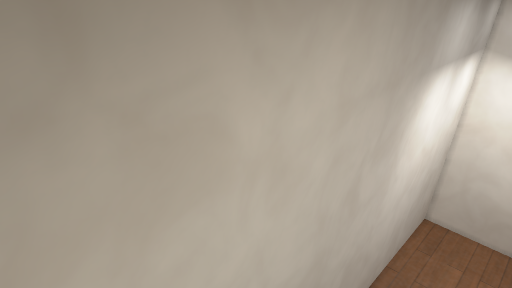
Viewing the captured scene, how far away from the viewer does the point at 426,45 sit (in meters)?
2.356

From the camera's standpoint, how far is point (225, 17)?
1.006 metres

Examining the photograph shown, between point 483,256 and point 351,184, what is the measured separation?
2615mm

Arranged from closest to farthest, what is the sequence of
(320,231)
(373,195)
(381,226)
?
(320,231) < (373,195) < (381,226)

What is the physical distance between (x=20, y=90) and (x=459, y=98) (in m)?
3.641

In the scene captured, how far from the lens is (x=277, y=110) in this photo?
4.411 feet

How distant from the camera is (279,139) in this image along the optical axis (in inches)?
55.97

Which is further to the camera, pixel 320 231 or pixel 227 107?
pixel 320 231

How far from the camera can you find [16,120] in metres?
0.700

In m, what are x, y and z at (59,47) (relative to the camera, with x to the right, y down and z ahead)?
(-0.320, -0.157, 0.714)

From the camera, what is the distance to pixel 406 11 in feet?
6.323

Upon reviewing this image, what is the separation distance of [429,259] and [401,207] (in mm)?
870

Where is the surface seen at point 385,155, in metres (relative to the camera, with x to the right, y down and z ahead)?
(0.736, 0.065, 2.491)

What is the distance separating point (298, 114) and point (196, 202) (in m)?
0.488

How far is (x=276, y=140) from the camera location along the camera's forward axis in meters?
1.408

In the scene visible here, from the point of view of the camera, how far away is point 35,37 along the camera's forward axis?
67.7 centimetres

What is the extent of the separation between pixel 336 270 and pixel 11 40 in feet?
7.370

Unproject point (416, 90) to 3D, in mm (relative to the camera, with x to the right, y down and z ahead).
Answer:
(922, -307, 2519)

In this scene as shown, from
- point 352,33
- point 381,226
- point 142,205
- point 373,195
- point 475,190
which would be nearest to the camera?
point 142,205

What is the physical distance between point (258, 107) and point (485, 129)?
11.070ft

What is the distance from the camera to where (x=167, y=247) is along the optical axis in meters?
1.147

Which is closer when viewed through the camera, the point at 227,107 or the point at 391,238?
the point at 227,107

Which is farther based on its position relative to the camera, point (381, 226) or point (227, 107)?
point (381, 226)
